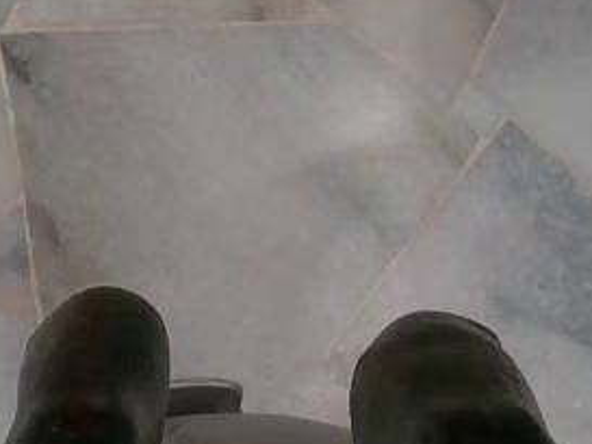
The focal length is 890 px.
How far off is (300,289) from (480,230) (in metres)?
0.150

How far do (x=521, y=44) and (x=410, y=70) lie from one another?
0.309 ft

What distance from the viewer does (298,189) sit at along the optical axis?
669 millimetres

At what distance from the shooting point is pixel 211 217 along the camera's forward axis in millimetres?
649

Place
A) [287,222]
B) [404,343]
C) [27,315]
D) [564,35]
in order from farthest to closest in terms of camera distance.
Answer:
[564,35] > [287,222] > [27,315] > [404,343]

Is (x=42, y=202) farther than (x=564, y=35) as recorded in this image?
No

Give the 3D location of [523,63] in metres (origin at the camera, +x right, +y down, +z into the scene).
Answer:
(0.175, -0.122, 0.729)

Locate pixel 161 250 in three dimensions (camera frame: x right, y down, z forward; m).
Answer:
(-0.098, 0.020, 0.636)

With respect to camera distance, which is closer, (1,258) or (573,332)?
(1,258)

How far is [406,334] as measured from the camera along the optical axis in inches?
3.73

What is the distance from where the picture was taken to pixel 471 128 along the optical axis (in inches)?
27.98

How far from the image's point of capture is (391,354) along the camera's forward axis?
93mm

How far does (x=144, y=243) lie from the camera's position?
63.4cm

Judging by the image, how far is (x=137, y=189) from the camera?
0.638 m

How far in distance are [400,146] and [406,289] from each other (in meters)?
0.109

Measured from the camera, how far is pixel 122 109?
64.3 centimetres

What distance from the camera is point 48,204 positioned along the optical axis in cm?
62.0

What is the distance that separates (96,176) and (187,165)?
0.219 feet

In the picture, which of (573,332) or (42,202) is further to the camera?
(573,332)

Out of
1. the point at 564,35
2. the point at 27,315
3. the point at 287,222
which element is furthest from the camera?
the point at 564,35

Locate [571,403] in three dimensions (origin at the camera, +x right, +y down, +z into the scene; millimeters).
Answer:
(214, 143, 705)

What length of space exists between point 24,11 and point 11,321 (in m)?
0.223

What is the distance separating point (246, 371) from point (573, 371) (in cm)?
26.2
